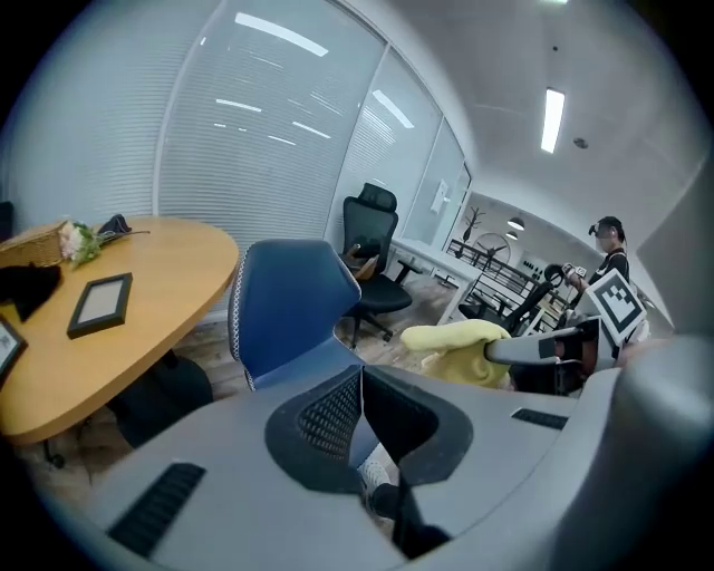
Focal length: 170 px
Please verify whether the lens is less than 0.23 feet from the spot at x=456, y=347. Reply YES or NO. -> NO
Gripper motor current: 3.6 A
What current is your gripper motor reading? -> 3.6 A
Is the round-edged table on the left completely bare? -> No, there are several items on it, including a dark frame and some flowers.
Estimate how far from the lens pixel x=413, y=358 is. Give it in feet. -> ~4.2 feet
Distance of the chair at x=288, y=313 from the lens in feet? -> ~1.4 feet
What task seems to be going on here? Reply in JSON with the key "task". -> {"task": "handling a soft yellow item with a gripper near a blue chair"}
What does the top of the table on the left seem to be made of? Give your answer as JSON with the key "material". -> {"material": "wood or wood-look laminate"}
